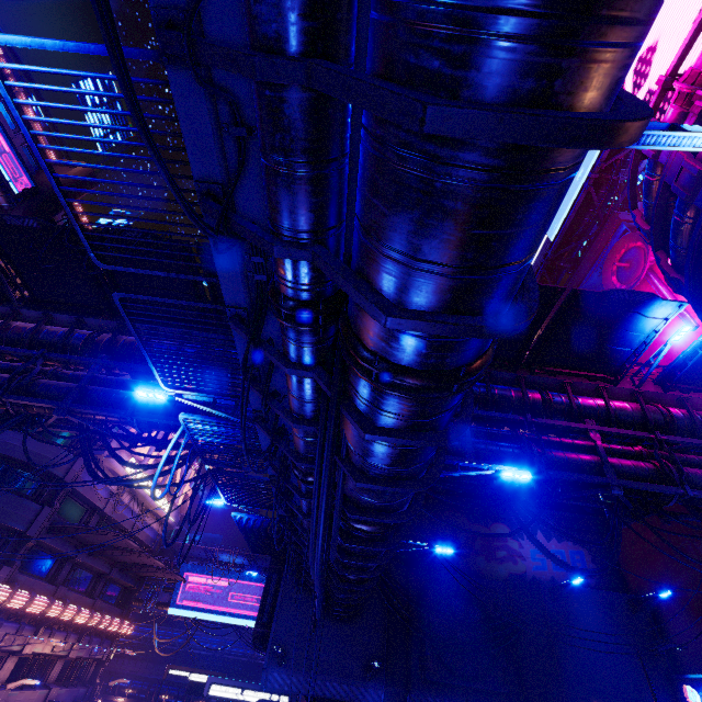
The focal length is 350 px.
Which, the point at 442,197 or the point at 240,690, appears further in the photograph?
the point at 240,690

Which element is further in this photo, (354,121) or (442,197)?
(354,121)

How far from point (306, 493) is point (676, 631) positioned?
2303 cm

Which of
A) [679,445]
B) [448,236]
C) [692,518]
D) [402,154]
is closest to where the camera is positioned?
[402,154]

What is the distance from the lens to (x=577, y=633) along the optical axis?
18531mm

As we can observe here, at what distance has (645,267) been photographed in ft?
71.1

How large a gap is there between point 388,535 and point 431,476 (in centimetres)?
359

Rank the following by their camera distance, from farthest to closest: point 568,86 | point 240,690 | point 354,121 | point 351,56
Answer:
1. point 240,690
2. point 354,121
3. point 351,56
4. point 568,86

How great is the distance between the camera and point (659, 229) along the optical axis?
10.1 m

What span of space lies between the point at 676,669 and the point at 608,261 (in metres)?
23.7

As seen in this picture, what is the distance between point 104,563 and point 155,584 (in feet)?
43.8

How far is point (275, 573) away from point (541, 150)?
76.5 feet

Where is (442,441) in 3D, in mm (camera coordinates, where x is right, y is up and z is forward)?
(1157, -1143, 4434)

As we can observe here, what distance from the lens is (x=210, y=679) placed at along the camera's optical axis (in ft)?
66.8

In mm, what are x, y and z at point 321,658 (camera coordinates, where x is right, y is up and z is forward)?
(-1425, -15080, 17203)

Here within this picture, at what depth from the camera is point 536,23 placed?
1721 millimetres

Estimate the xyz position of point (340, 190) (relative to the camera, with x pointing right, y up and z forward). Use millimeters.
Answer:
(-105, 1613, 3523)

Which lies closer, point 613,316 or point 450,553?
point 613,316

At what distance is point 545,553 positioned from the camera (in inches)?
456

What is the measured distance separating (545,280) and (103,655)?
50394mm

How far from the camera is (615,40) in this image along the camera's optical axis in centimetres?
184

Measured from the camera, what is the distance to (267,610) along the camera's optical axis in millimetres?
18734

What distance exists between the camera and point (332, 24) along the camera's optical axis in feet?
8.36
